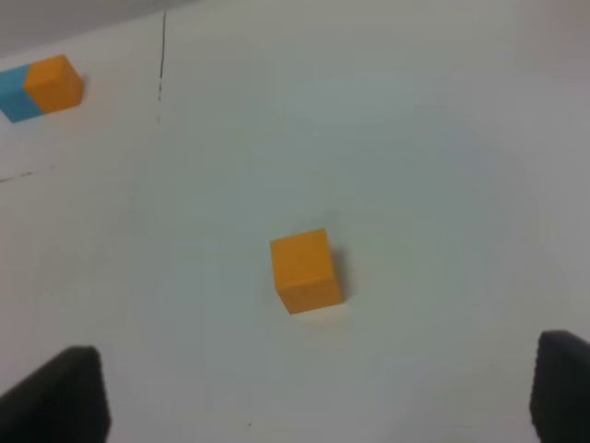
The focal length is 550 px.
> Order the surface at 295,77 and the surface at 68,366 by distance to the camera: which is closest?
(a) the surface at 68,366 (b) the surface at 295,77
(a)
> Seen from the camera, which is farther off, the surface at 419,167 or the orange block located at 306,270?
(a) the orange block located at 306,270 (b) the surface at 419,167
(b)
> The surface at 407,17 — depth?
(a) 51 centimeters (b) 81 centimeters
(a)
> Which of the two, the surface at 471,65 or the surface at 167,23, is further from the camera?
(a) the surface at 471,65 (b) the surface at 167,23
(b)
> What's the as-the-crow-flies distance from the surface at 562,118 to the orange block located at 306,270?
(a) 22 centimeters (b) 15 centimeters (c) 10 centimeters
(a)
